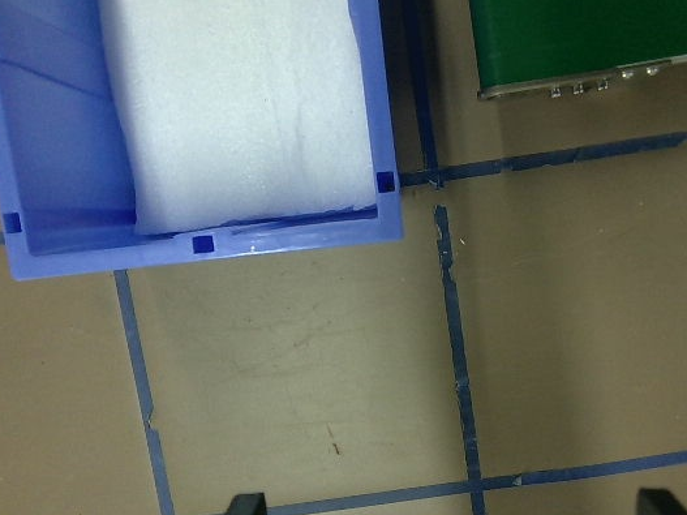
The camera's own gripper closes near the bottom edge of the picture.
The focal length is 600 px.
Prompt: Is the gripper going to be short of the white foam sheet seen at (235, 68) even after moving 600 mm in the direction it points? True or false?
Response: False

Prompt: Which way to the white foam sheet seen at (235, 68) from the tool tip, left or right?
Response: I'm going with left.

